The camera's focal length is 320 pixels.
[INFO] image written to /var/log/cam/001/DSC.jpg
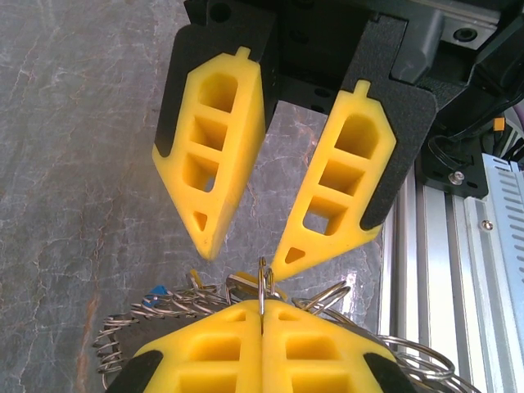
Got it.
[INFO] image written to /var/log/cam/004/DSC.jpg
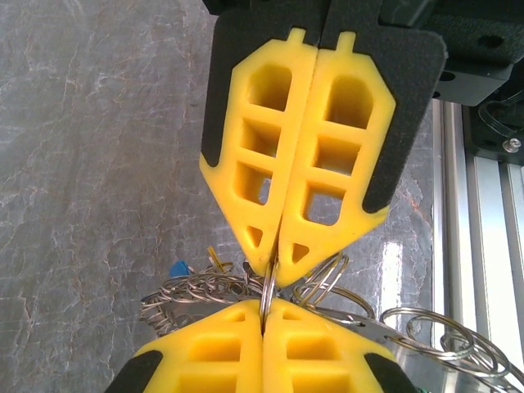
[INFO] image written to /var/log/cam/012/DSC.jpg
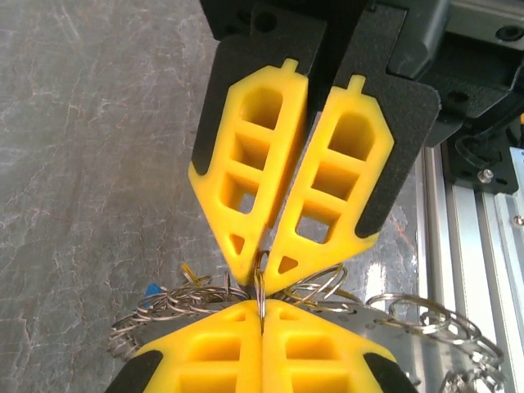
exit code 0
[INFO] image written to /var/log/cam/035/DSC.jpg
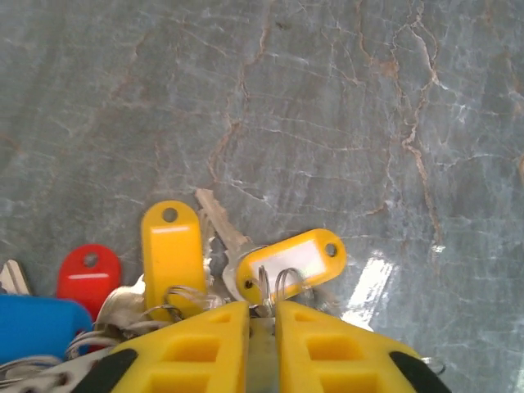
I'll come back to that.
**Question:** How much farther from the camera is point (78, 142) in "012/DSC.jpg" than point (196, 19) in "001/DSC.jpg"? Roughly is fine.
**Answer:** 0.20 metres.

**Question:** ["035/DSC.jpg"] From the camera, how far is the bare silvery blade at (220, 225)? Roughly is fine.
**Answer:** 0.14 metres.

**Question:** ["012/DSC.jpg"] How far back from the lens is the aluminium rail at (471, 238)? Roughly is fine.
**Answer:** 0.29 metres.

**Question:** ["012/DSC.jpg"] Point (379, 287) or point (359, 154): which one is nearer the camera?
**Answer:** Point (359, 154).

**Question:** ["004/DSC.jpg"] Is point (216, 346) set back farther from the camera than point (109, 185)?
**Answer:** Nope.

